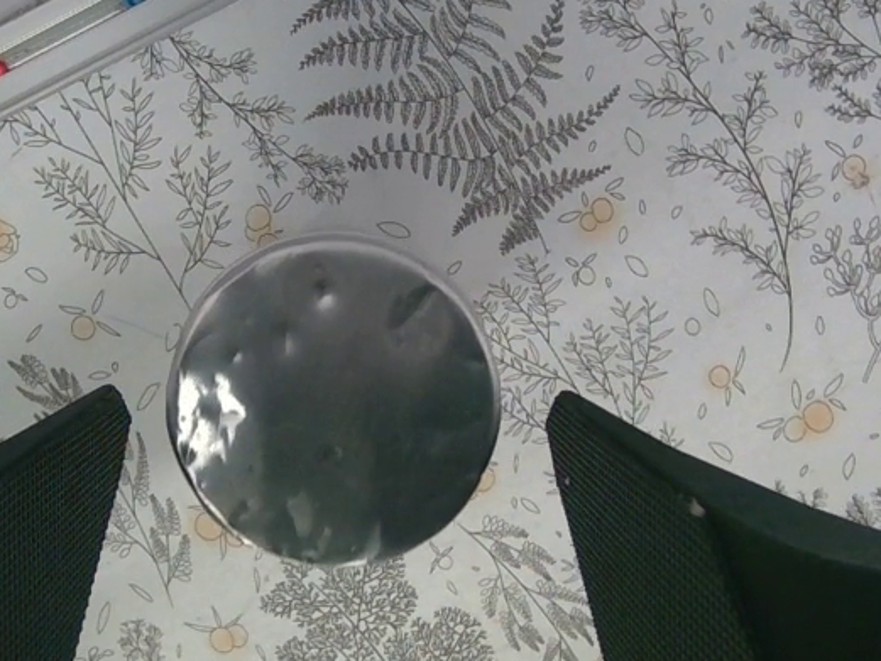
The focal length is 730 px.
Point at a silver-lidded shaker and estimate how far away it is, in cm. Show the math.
Position in the image: (332, 396)
Edge pixels: (184, 338), (485, 465)
Size in pixels = sqrt((485 - 184)**2 + (465 - 338)**2) = 327 px
Physical size ~ 5.4 cm
Distance = focal length * physical size / size in pixels = 730 * 5.4 / 327 = 12.1 cm
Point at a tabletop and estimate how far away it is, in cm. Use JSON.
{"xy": [729, 151], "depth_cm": 26.3}
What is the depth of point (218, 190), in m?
0.26
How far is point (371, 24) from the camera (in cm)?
25.7
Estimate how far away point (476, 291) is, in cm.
26.9
